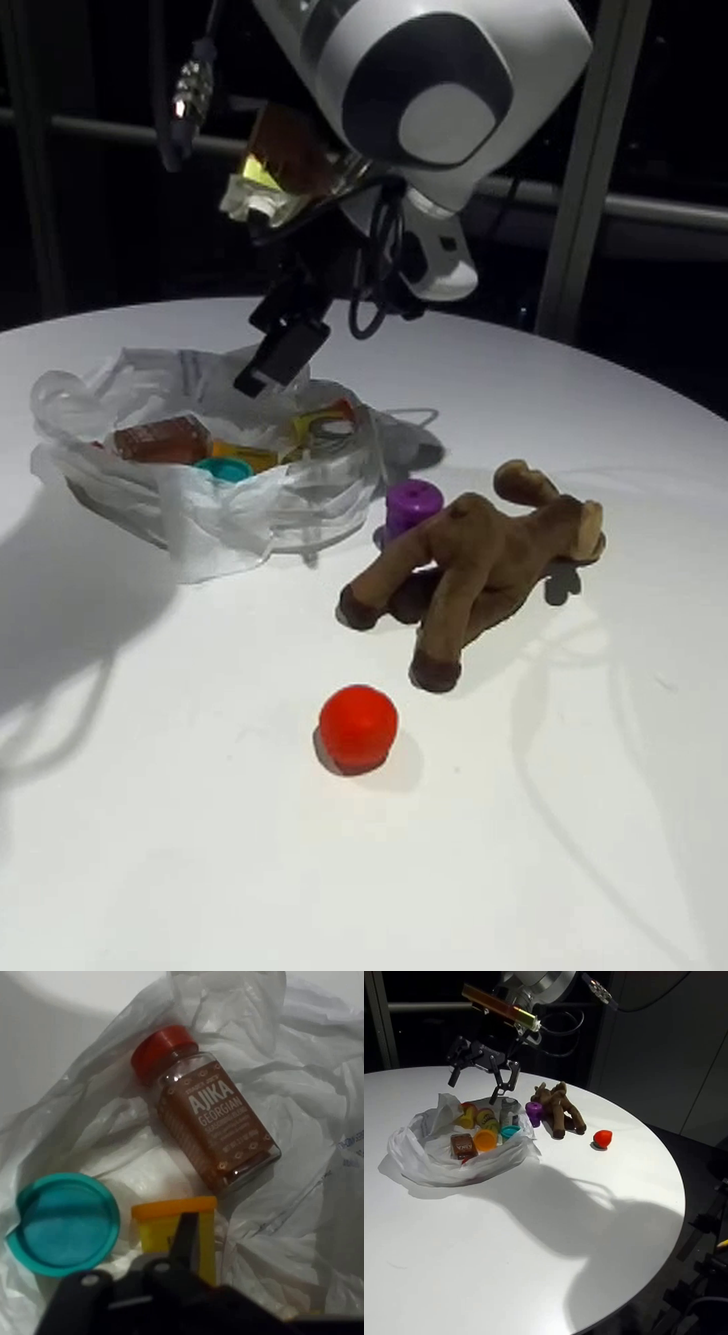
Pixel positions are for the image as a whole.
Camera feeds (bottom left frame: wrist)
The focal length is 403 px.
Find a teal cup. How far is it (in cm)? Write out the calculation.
Position in the image: (66, 1224)
Edge pixels: (51, 1276), (79, 1174)
Span in pixels = √((79 − 51)² + (1276 − 1174)²) = 106 px
Physical span ≈ 4.9 cm
Depth = focal length × physical span / span in pixels = 403 × 4.9 / 106 = 18.6 cm
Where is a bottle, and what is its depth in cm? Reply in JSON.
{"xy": [215, 1120], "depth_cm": 23.3}
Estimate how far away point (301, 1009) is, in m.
0.268
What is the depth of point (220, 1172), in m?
0.228
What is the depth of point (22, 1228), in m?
0.186
